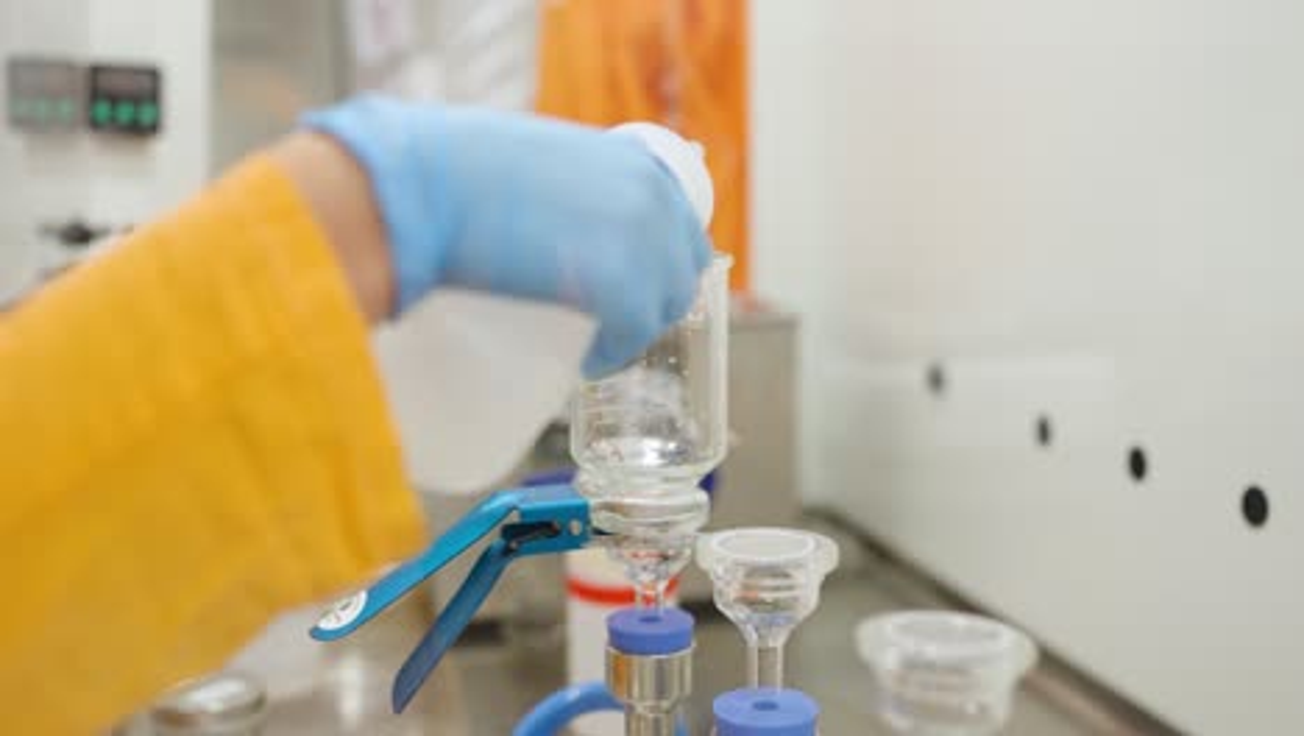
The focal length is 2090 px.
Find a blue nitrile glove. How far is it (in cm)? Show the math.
Pixel: (528, 213)
Endpoints: (305, 121), (695, 282)
Apparent span = √((695 − 305)² + (282 − 121)²) = 422 px
Real span ≈ 13.5 cm
Depth = focal length × real span / apparent span = 2090 × 13.5 / 422 = 66.9 cm
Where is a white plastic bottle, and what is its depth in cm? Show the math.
Pixel: (497, 361)
Endpoints: (408, 472), (695, 146)
Apparent span = √((695 − 408)² + (472 − 146)²) = 434 px
Real span ≈ 14.6 cm
Depth = focal length × real span / apparent span = 2090 × 14.6 / 434 = 70.3 cm
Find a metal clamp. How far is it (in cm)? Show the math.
Pixel: (514, 542)
Endpoints: (319, 639), (575, 492)
Apparent span = √((575 − 319)² + (639 − 492)²) = 295 px
Real span ≈ 12.6 cm
Depth = focal length × real span / apparent span = 2090 × 12.6 / 295 = 89.3 cm
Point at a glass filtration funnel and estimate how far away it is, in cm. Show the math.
Pixel: (658, 439)
Endpoints: (639, 600), (717, 255)
Apparent span = √((717 − 639)² + (600 − 255)²) = 354 px
Real span ≈ 14.8 cm
Depth = focal length × real span / apparent span = 2090 × 14.8 / 354 = 87.4 cm
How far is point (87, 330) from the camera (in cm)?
64.8
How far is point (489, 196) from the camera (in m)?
0.663
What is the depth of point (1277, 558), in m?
1.033
